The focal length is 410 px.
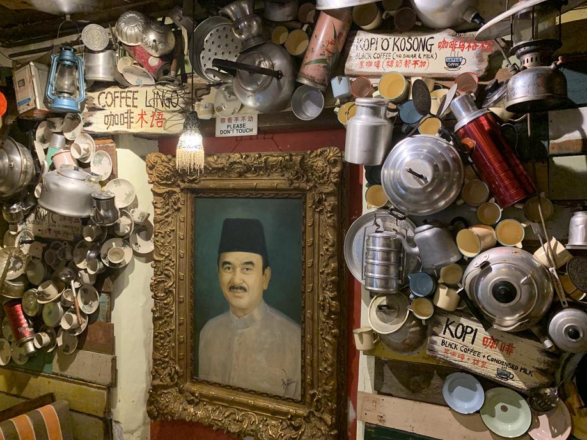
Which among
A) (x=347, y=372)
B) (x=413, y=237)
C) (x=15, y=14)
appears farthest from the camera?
(x=15, y=14)

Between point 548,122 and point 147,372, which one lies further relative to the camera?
point 147,372

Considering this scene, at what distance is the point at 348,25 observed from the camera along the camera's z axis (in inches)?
71.5

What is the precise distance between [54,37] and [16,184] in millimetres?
970

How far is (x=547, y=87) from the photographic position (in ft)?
4.32

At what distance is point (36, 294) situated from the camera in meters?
2.56

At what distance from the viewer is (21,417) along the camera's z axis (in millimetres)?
2282

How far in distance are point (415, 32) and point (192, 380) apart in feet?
6.93

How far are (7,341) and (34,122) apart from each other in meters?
1.46

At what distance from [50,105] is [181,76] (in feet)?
2.74

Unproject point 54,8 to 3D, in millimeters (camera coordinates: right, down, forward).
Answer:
(-1348, -1192, 2315)

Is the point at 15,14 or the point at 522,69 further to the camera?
the point at 15,14

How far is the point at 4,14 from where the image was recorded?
2416 mm

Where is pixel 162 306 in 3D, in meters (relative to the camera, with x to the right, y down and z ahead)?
(-0.75, 0.50, 2.37)

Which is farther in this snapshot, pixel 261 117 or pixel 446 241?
pixel 261 117

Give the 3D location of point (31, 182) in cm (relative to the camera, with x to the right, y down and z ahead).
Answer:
(-165, -23, 261)

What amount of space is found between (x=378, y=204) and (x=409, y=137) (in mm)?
321

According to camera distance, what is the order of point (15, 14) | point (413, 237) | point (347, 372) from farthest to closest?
point (15, 14) > point (347, 372) > point (413, 237)

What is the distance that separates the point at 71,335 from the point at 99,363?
10.3 inches

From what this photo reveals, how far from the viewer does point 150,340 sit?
2582 millimetres

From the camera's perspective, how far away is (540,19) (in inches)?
53.0

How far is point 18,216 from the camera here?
8.67 ft

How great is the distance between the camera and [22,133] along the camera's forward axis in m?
2.73
